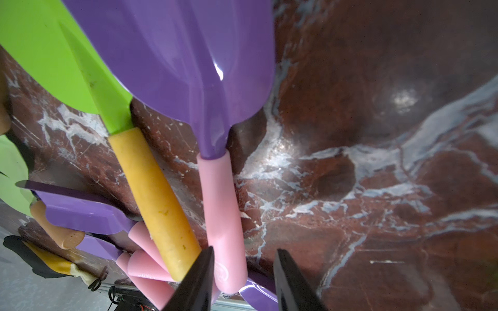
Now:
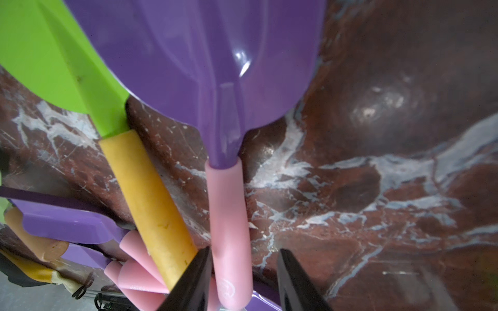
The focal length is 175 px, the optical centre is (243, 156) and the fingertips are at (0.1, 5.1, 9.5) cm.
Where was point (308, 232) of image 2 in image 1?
[296, 221]
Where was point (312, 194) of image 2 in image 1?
[296, 184]
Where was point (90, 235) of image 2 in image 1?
[102, 226]
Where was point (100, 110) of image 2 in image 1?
[109, 110]
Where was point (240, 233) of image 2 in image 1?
[231, 219]
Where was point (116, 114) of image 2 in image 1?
[122, 113]
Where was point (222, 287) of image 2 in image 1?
[216, 270]
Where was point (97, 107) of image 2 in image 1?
[107, 108]
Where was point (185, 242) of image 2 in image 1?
[183, 228]
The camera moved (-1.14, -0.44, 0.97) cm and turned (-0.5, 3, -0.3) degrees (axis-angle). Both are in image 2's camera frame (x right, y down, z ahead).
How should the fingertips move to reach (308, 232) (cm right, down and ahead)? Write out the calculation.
In image 1: (296, 221)
Lens distortion: small
Corrected for the turn = (296, 221) rotated by (0.5, -3, 0.3) degrees = (286, 219)
Shift in x = 286 - 308 = -22 px
Pixels from centre = 286 - 243 = 43 px
Depth = (focal length × move right - pixels from centre × move ahead) / shift = (175 × (-1.14) - 43 × 0.97) / (-22) = (-199.5 - 41.71) / (-22) = -241.21 / (-22) = 11.0 cm
Right of the camera ≈ 4.1 cm
Down from the camera ≈ 4.4 cm
Offset = (right, down, depth) - fingertips = (4.1, 4.4, 11.0) - (0.1, 5.1, 9.5) = (4.0, -0.7, 1.5) cm
Between the fingers? no
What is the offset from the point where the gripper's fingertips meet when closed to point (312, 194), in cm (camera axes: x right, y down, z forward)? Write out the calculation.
In image 1: (296, 184)
Lens distortion: small
Corrected for the turn = (296, 184) rotated by (0.5, -3, 0.3) degrees = (286, 182)
Shift in x = 286 - 312 = -26 px
Pixels from centre = 286 - 243 = 43 px
Depth = (focal length × move right - pixels from centre × move ahead) / shift = (175 × (-1.14) - 43 × 0.97) / (-26) = (-199.5 - 41.71) / (-26) = -241.21 / (-26) = 9.3 cm
Right of the camera = (x - centre x) × depth / focal length = (312 - 243) × 9.3 / 175 = 3.7 cm
Down from the camera = (y - centre y) × depth / focal length = (194 - 156) × 9.3 / 175 = 2.0 cm
Offset = (right, down, depth) - fingertips = (3.7, 2.0, 9.3) - (0.1, 5.1, 9.5) = (3.6, -3.1, -0.2) cm
Between the fingers? no
